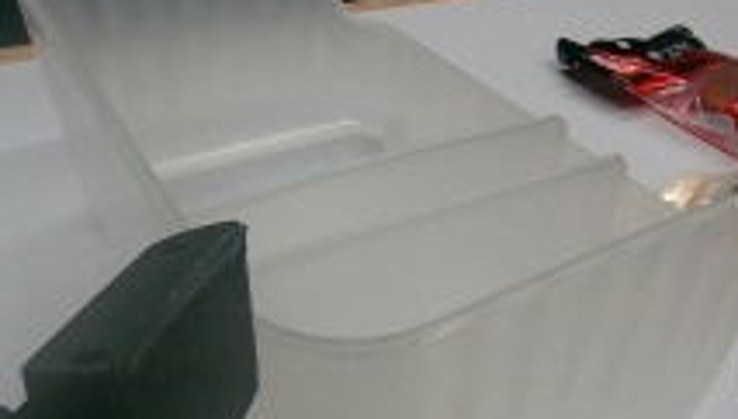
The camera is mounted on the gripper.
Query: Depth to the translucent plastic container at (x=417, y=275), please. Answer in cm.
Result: approx. 21.4cm
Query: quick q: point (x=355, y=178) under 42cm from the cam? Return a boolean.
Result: true
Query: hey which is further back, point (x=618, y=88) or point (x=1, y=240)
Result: point (x=618, y=88)
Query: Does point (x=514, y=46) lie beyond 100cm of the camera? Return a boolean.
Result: false
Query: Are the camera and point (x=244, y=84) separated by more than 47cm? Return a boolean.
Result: false
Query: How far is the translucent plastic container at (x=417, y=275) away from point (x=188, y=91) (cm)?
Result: approx. 14.9cm
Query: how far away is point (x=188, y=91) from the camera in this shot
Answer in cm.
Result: approx. 31.8cm
